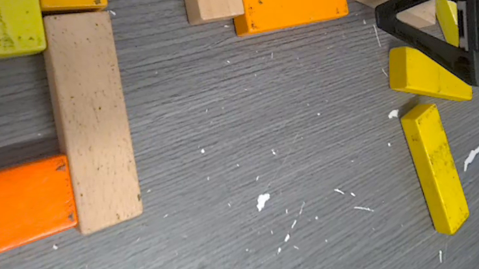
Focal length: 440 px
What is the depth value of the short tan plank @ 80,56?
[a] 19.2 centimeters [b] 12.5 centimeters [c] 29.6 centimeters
a
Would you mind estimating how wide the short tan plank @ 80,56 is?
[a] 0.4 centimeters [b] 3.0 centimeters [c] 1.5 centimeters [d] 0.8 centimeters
b
